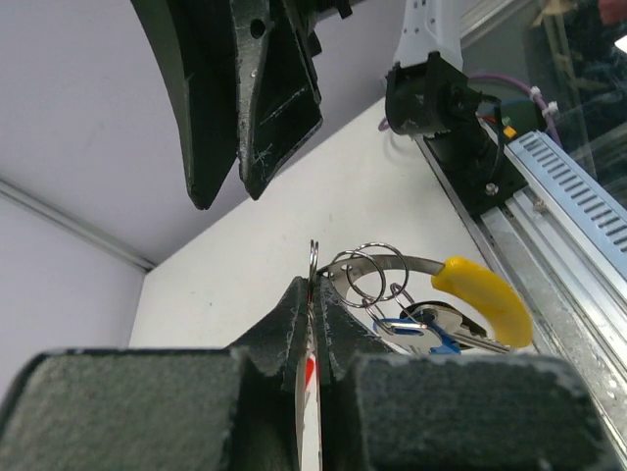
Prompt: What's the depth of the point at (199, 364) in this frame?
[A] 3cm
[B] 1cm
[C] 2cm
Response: A

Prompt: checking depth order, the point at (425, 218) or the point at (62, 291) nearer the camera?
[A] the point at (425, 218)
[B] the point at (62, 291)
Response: A

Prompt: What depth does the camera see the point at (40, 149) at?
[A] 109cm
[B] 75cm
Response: B

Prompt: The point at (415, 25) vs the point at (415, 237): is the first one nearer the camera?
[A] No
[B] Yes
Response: B

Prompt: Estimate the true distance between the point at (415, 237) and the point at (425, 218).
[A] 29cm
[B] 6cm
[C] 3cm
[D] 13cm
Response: C

